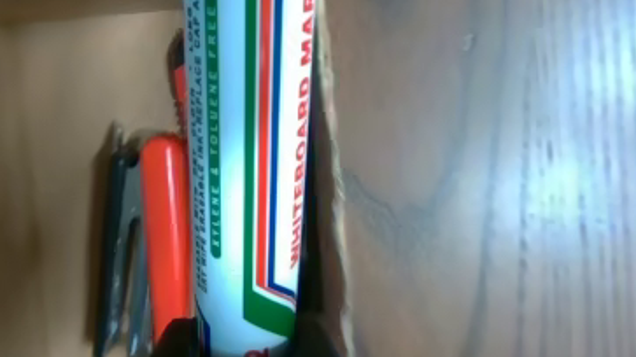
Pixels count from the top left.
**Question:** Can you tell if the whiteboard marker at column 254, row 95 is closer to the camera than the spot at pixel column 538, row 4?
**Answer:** yes

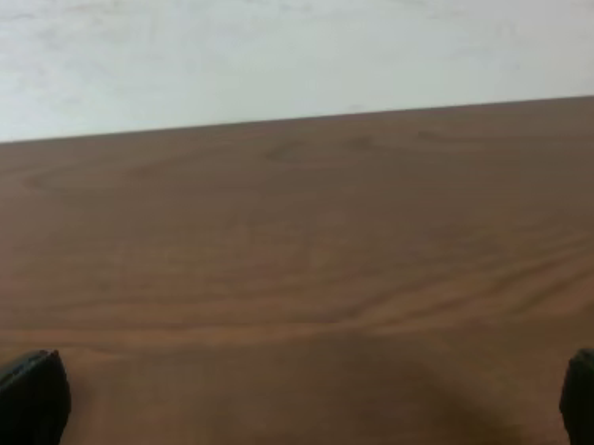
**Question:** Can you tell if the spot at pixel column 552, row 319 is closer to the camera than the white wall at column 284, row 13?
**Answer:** yes

